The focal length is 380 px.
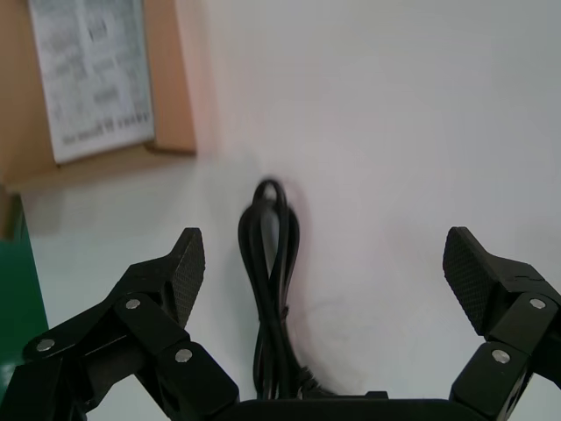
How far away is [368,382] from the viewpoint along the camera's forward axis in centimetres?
29.7

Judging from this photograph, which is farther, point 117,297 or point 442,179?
point 442,179

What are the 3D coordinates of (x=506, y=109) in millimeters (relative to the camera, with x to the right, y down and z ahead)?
(144, -65, 234)

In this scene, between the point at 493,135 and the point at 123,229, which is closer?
the point at 493,135

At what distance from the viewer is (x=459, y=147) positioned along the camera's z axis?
0.814ft

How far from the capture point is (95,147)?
373mm

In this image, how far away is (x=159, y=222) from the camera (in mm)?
361

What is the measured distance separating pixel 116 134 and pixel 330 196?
21.0cm

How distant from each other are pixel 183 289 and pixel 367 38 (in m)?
0.218

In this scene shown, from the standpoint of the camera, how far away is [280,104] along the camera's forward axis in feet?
0.972

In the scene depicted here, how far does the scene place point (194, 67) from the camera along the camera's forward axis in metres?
0.323

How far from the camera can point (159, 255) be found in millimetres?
366

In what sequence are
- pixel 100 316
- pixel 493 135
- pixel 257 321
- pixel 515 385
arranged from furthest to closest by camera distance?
pixel 257 321
pixel 493 135
pixel 100 316
pixel 515 385

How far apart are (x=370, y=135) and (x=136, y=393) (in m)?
0.352

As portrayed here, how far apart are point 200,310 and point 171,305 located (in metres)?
0.241

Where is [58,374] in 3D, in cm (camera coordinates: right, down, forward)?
(-4.8, 3.6, 8.5)

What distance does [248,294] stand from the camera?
0.331 m
